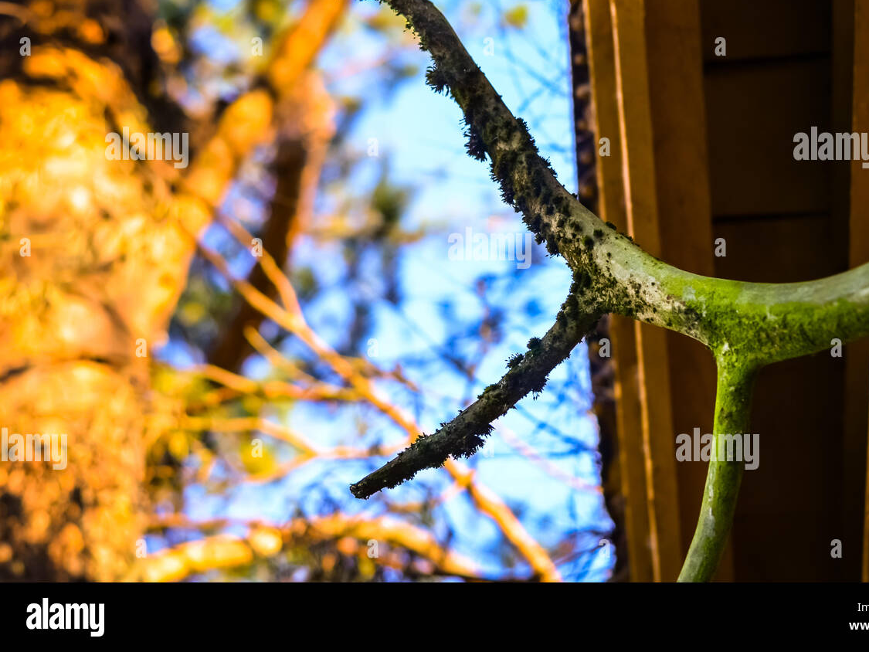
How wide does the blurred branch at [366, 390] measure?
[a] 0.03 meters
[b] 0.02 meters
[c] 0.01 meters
a

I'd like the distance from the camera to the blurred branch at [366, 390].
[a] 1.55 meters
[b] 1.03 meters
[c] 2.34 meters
c

